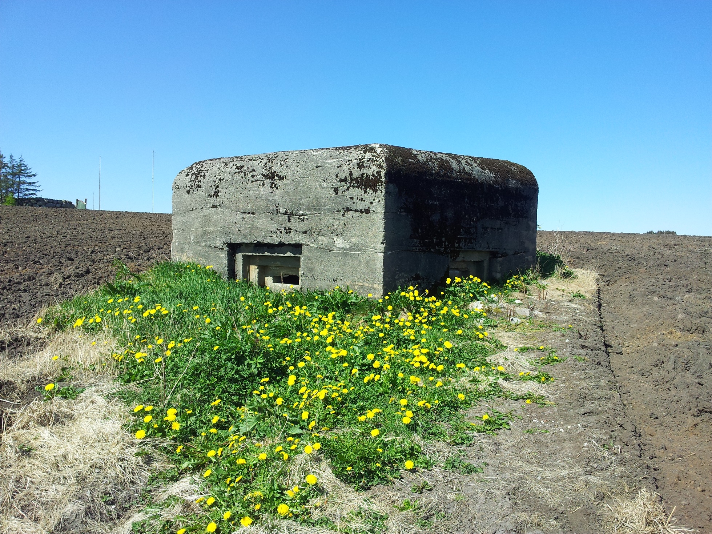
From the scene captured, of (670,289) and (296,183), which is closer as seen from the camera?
(296,183)

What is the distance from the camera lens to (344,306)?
18.3 ft

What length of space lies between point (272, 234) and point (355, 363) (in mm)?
2837

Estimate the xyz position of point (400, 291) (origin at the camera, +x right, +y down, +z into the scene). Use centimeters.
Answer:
(52, 29, 574)

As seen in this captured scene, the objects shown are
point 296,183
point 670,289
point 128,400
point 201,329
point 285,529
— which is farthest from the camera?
point 670,289

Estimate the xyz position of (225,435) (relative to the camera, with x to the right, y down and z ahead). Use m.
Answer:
(-0.86, 1.11, 3.22)

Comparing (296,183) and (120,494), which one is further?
(296,183)

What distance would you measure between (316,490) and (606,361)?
3378 mm

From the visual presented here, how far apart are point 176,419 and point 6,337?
3094 mm

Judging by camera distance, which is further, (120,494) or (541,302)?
(541,302)

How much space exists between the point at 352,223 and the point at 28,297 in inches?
171

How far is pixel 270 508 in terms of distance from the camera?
8.45 ft

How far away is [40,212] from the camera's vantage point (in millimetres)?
13375

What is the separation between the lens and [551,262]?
872 cm

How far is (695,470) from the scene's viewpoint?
10.2 ft

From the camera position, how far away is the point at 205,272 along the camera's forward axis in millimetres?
6910

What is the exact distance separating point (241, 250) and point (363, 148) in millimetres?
2288

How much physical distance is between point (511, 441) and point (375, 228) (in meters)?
2.97

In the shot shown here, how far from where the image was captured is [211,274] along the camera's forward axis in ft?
22.5

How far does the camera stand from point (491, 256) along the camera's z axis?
725cm

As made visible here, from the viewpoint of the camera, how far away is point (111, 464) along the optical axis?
2.96 m

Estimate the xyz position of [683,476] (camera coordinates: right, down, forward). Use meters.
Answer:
(2.04, 1.30, 3.04)

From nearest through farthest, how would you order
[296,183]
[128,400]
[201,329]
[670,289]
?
1. [128,400]
2. [201,329]
3. [296,183]
4. [670,289]
